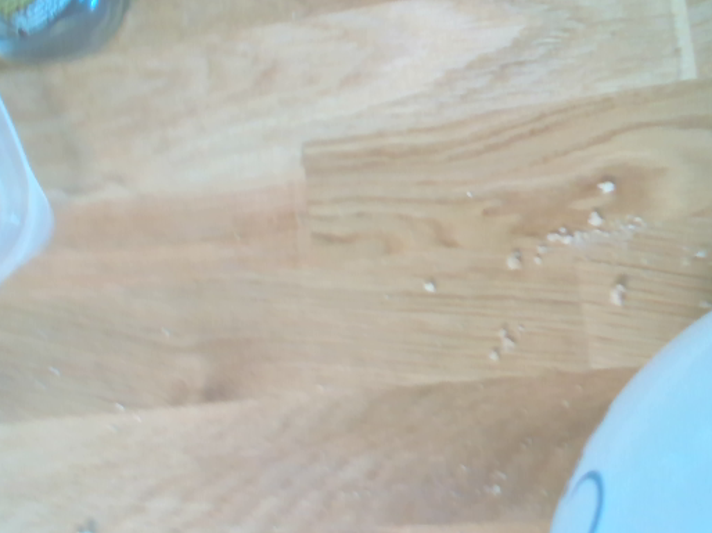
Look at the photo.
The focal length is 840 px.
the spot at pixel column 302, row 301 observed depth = 0.321 m
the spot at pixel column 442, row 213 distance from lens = 0.315 m
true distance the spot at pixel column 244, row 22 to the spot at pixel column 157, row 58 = 0.039 m
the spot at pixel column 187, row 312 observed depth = 0.329 m
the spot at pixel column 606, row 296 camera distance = 0.301 m
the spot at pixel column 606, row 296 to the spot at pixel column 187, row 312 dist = 0.157 m
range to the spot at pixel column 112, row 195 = 0.340 m
